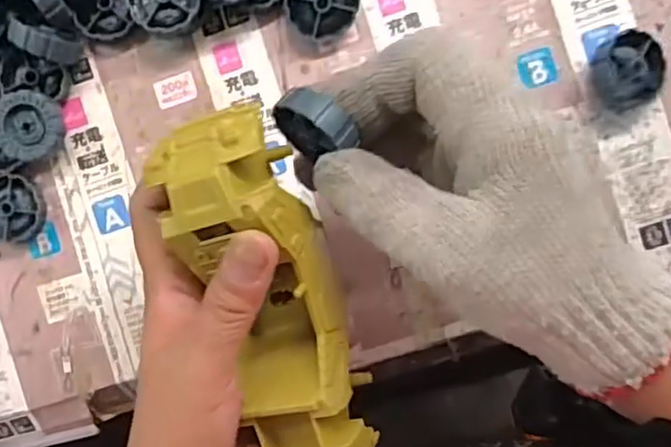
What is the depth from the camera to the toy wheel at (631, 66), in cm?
34.3
